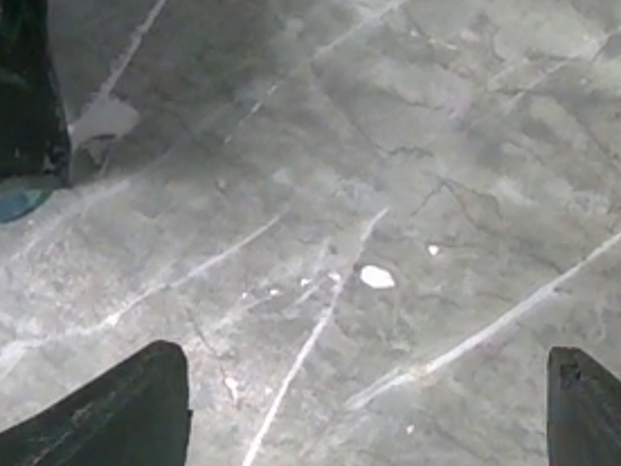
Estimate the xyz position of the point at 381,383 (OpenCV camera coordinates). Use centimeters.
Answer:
(1.8, 3.7, 23.8)

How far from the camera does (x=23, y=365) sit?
0.262m

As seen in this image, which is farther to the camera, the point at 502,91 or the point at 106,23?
the point at 106,23

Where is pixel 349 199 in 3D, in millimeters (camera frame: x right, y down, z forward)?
(10, -8, 240)

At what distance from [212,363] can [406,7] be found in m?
0.100

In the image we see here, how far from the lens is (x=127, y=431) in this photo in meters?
0.116

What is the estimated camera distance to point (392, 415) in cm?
23.8

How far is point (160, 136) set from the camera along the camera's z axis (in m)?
0.252

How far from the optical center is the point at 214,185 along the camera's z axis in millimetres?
248

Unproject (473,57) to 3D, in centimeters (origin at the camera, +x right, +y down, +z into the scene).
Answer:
(3.9, -4.2, 23.2)

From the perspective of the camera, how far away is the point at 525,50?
22.9cm

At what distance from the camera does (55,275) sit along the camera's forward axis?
0.852 ft

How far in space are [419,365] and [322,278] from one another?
32 millimetres

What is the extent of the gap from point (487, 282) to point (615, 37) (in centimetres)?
6.5

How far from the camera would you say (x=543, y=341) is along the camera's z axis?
0.750ft

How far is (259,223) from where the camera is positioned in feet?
0.805
